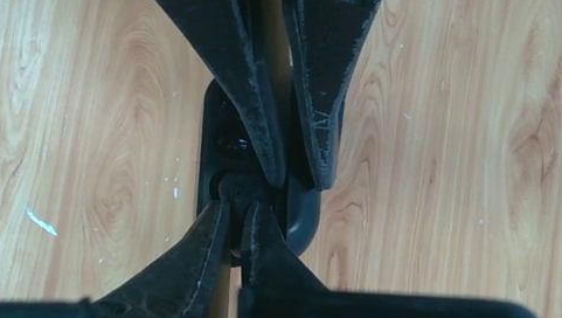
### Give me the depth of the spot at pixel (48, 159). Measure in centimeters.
about 37.9 centimeters

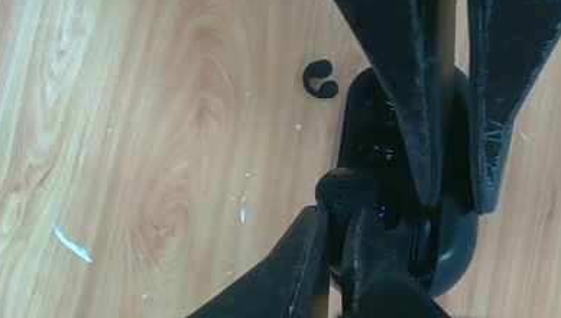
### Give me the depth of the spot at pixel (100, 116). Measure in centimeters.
about 40.6 centimeters

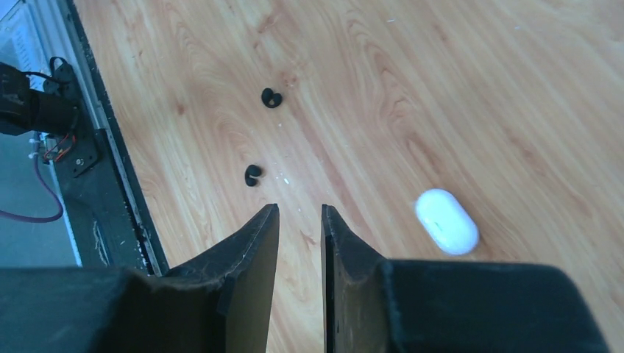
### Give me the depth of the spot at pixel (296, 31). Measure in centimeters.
about 39.8 centimeters

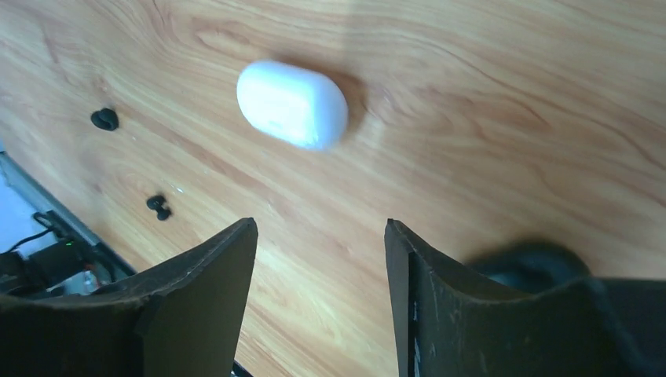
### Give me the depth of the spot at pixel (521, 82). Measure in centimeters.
about 12.9 centimeters

